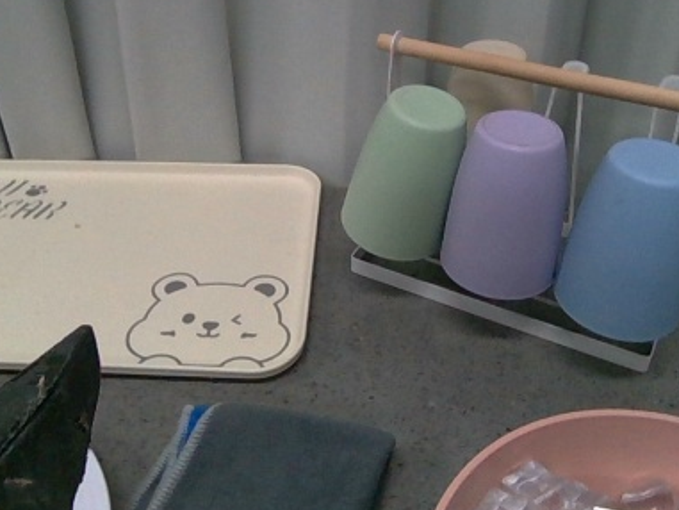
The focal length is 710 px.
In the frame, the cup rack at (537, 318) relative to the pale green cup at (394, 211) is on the right.
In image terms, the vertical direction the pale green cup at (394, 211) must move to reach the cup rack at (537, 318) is down.
